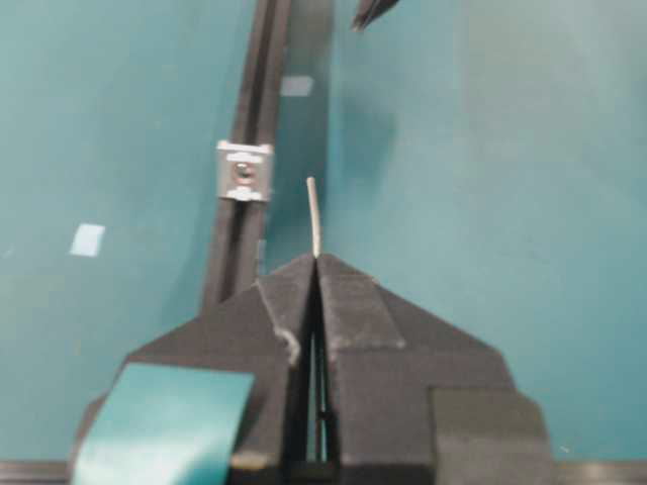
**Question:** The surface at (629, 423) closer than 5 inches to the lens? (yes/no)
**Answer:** No

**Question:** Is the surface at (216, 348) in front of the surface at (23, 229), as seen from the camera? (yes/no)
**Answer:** Yes

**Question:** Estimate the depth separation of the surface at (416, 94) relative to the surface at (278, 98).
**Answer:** About 2.9 inches

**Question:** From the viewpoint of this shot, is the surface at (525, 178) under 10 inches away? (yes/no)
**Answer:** No

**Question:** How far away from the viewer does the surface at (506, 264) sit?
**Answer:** About 12.2 inches

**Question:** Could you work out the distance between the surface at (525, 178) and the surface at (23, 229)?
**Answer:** About 9.8 inches

